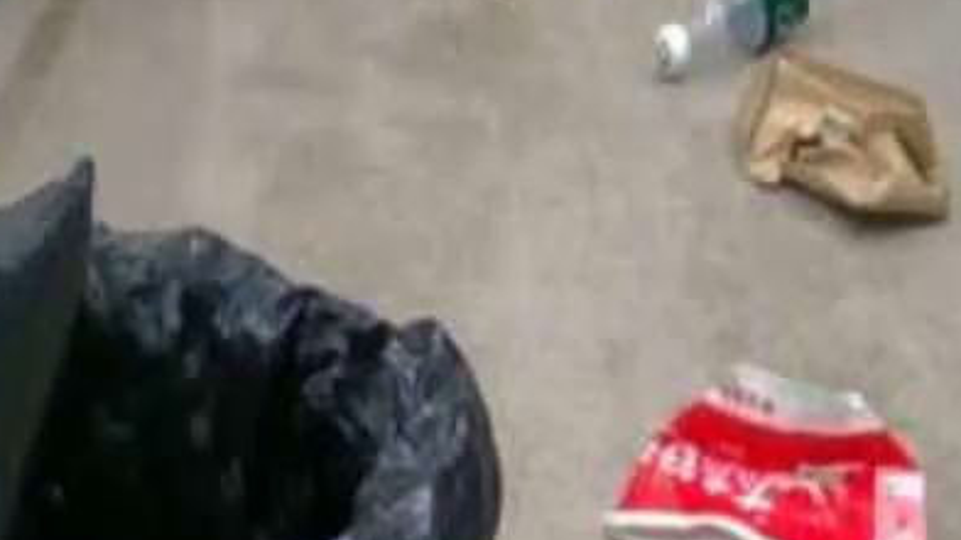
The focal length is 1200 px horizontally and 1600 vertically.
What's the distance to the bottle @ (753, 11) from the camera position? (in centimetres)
Estimated at 108.2 cm.
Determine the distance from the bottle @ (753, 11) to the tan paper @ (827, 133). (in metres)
Roughly 0.199 m in a straight line.
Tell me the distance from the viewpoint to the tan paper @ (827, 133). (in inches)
Roughly 35.7 in.
